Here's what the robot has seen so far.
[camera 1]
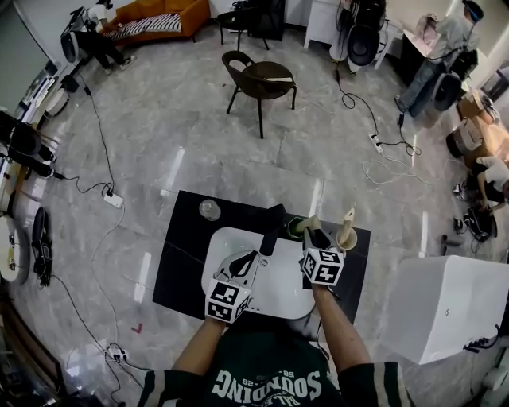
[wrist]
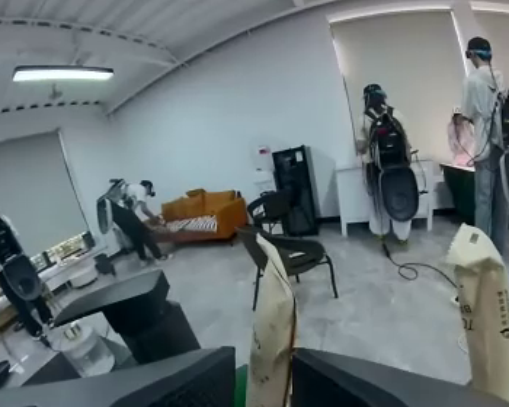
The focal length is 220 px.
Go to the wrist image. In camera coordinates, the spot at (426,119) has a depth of 2.12 meters.
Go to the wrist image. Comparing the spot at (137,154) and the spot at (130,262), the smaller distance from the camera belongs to the spot at (130,262).
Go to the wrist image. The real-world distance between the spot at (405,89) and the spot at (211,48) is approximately 2.50 meters.
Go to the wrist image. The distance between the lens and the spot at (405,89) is 2.15 meters.
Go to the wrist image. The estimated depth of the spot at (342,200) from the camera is 2.22 meters.
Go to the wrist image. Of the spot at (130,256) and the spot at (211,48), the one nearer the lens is the spot at (211,48).
